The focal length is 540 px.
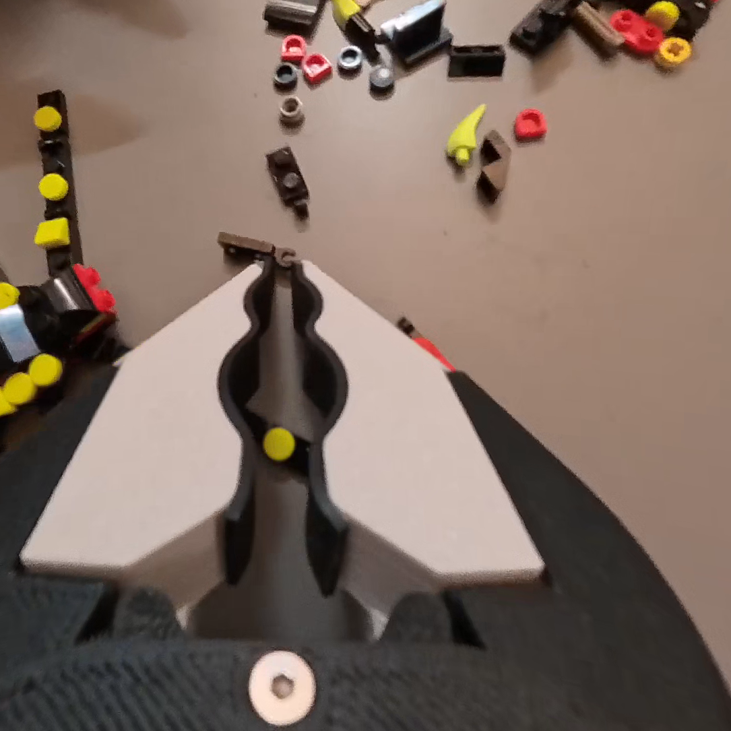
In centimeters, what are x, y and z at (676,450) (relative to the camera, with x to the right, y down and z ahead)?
(7.4, 1.9, 15.0)

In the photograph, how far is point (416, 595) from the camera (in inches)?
2.56

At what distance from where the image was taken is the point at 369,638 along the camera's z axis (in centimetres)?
14.3

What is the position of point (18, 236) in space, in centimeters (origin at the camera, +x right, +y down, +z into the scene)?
(-11.0, -4.1, 15.2)

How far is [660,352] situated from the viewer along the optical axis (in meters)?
0.153

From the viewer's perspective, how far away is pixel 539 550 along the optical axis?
0.238 feet

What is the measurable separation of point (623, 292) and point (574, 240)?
0.061ft

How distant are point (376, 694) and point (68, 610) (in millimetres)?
34

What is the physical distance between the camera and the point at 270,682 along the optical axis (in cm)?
5.4

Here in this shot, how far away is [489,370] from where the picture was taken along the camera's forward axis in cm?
15.1

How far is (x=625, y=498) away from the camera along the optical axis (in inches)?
5.85

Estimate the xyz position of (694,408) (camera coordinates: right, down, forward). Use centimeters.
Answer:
(7.9, 0.9, 15.1)

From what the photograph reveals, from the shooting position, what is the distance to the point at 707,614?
14.6cm

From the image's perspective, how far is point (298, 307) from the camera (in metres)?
0.126
